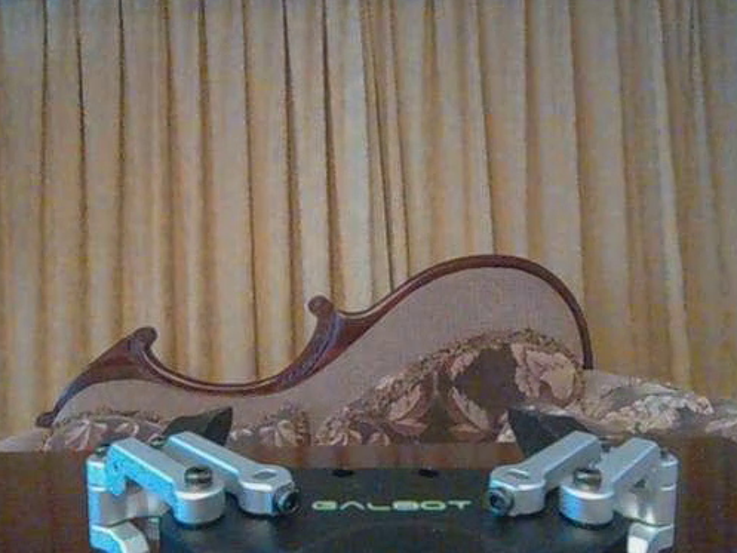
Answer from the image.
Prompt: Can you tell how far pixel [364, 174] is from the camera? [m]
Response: 2.295 m

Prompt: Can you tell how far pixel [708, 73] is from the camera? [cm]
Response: 238.7 cm

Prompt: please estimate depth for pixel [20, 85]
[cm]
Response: 237.3 cm

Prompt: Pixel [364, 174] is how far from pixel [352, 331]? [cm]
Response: 75.3 cm

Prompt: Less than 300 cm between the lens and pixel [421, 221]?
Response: yes

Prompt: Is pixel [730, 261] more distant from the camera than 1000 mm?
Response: yes

